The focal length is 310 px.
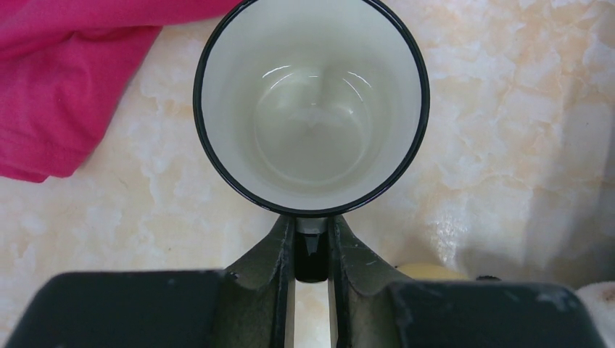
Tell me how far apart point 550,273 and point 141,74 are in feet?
1.043

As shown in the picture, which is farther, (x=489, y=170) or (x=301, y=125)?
(x=489, y=170)

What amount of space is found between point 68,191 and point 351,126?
21.2 centimetres

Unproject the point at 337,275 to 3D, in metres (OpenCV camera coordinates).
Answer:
(0.007, 0.027, 0.082)

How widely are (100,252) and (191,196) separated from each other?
80mm

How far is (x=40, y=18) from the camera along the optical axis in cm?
18.6

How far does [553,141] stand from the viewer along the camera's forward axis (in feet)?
0.694

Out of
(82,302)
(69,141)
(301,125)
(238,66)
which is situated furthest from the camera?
(69,141)

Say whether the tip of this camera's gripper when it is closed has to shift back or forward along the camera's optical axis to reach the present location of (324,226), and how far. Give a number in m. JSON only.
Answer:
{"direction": "back", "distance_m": 0.021}

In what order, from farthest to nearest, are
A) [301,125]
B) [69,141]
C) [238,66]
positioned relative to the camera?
1. [69,141]
2. [301,125]
3. [238,66]

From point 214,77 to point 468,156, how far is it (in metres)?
0.174

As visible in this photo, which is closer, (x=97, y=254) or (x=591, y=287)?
(x=591, y=287)

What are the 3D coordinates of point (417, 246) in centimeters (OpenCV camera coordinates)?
(7.3, 5.1, 21.8)

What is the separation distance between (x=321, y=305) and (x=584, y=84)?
0.772ft

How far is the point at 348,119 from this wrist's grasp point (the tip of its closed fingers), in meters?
0.049

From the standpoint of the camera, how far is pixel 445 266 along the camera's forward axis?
0.218m

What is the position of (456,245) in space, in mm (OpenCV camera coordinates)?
(100, 50, 217)

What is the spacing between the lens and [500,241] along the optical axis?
0.709ft

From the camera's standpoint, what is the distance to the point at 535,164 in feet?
0.698

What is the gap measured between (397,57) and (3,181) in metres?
0.282

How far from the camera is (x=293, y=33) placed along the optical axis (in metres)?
0.135

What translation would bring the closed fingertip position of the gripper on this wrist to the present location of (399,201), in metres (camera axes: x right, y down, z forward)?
(0.060, 0.000, 0.068)

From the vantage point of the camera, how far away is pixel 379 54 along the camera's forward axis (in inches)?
5.08

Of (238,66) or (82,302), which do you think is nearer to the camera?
(82,302)

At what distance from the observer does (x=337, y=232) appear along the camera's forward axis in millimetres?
109

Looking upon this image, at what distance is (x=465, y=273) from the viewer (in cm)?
21.8

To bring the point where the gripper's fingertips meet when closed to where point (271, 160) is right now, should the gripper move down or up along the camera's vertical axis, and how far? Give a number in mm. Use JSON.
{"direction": "up", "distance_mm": 26}
